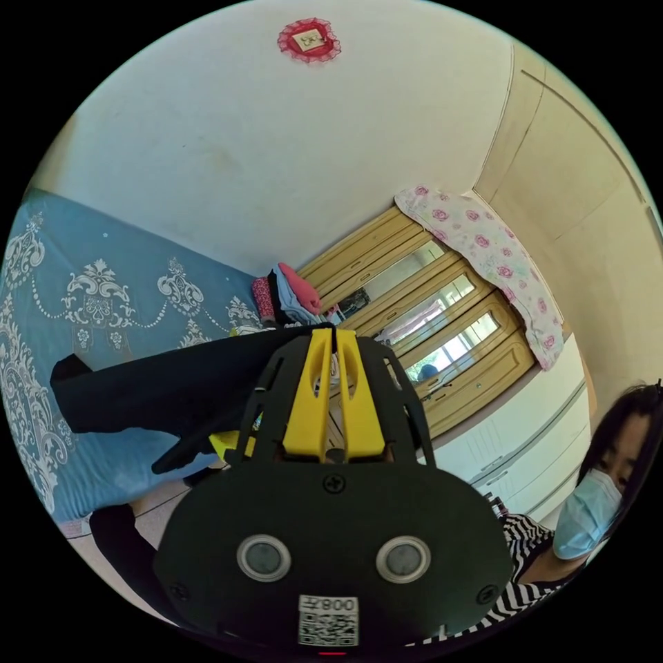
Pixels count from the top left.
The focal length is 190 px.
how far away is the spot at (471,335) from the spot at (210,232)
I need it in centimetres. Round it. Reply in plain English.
I get 196 centimetres.

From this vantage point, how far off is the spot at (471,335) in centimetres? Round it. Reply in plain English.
Looks like 132 centimetres.

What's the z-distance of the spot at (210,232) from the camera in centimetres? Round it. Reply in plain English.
Looks like 88 centimetres.

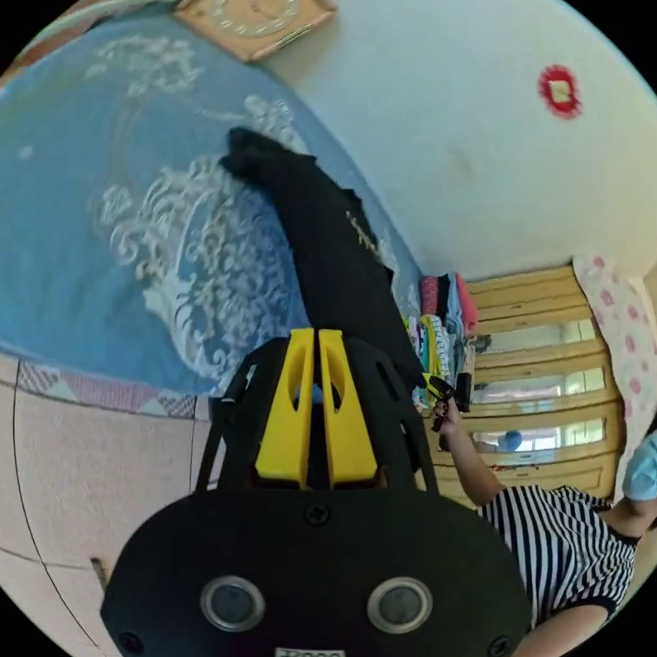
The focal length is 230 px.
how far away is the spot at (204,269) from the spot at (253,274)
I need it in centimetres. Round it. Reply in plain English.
I get 10 centimetres.

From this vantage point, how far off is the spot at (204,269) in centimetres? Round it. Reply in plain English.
Looks like 30 centimetres.

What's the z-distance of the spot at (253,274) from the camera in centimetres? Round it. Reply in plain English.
Looks like 39 centimetres.

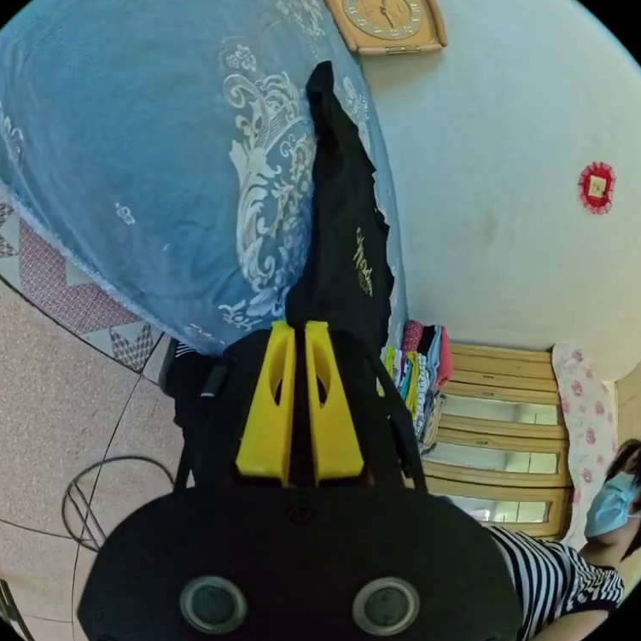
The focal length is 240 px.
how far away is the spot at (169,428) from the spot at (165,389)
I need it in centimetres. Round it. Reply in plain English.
I get 19 centimetres.

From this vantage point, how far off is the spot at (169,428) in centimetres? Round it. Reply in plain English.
Looks like 69 centimetres.

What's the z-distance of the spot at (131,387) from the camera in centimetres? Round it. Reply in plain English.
Looks like 56 centimetres.

